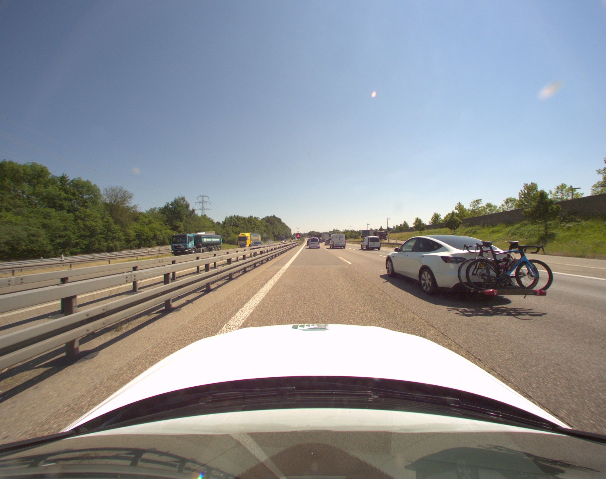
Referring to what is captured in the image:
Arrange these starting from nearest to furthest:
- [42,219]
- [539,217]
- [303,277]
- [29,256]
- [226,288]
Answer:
[226,288]
[303,277]
[539,217]
[29,256]
[42,219]

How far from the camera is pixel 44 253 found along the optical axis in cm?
3234

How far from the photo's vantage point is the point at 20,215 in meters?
32.9

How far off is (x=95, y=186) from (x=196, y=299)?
54671 millimetres

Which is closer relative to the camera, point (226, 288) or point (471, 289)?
point (471, 289)

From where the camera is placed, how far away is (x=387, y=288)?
687cm

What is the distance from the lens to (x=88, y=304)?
6.10 metres

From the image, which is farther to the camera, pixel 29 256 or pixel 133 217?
pixel 133 217

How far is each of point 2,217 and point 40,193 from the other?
10.6 meters

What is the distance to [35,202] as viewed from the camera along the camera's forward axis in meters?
34.8

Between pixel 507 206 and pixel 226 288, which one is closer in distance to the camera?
pixel 226 288

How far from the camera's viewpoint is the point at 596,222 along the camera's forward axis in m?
22.0

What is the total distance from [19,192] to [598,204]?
75553 mm

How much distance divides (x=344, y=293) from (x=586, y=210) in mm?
34122

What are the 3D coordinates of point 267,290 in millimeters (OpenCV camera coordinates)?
(-1208, 1566, 6854)

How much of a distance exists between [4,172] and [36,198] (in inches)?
265

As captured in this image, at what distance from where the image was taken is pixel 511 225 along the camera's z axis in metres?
34.2

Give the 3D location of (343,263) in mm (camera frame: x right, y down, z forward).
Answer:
(2318, 1553, 14437)

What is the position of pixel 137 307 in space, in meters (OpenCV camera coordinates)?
(-2.77, 1.12, 3.71)

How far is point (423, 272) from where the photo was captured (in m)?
6.42

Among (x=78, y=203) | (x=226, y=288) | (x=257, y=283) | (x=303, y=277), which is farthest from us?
(x=78, y=203)

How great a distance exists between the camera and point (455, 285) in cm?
496

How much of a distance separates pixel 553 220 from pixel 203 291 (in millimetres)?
38892
